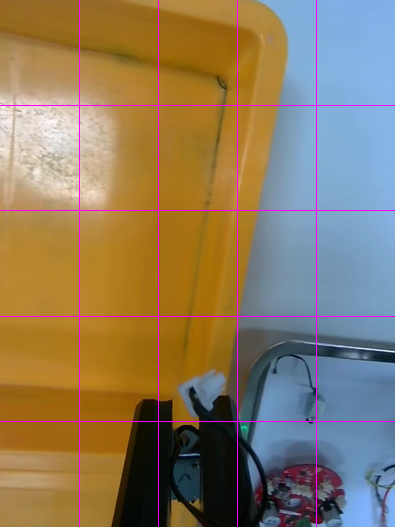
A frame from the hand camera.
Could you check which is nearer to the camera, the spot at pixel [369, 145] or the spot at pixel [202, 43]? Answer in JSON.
{"estimate": "spot at pixel [202, 43]"}
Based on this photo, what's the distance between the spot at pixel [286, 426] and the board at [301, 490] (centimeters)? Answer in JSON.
{"estimate_cm": 6.2}
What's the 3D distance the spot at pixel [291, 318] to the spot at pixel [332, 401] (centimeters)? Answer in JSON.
{"estimate_cm": 9.7}
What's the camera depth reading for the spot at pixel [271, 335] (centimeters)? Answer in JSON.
{"estimate_cm": 28.9}
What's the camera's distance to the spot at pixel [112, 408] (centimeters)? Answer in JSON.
{"estimate_cm": 26.3}
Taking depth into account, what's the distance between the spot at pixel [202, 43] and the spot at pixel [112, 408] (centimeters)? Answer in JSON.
{"estimate_cm": 27.7}
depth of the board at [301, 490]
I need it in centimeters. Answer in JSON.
{"estimate_cm": 30.3}
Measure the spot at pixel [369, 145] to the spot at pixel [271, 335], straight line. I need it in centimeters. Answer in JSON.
{"estimate_cm": 18.4}
